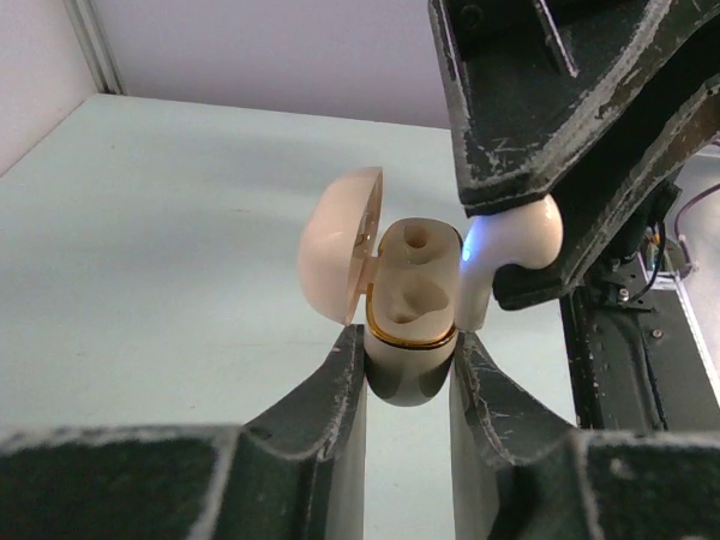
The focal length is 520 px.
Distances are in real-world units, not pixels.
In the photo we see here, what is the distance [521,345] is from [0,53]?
73.8 cm

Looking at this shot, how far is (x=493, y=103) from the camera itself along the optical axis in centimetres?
9.7

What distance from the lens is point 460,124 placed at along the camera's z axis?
0.10 meters

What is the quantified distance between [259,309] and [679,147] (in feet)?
1.59

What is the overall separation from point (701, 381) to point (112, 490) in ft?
1.87

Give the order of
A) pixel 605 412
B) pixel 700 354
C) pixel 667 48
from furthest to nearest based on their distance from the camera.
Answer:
pixel 700 354 > pixel 605 412 > pixel 667 48

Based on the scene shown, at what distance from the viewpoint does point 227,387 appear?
19.29 inches

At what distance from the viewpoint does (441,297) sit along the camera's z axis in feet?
0.40

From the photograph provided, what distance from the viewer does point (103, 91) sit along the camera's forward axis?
91.3 cm

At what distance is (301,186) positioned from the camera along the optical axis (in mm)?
703

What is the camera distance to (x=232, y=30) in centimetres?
82.1

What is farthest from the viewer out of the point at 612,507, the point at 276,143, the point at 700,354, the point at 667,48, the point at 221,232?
the point at 276,143

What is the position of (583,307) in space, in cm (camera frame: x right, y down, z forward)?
(24.7, 4.2, 54.3)

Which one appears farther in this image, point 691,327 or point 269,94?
point 269,94

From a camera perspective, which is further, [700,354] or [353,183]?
[700,354]

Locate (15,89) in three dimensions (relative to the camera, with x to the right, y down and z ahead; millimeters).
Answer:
(-452, -239, 736)

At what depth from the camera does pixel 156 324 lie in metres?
0.54

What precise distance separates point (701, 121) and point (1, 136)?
82.6 centimetres

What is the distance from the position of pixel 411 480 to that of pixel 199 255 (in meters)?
0.35

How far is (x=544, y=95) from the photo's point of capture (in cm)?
9.2

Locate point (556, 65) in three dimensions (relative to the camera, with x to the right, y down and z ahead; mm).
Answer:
(38, -40, 96)

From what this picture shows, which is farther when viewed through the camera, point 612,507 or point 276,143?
point 276,143

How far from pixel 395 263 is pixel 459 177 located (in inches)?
1.64
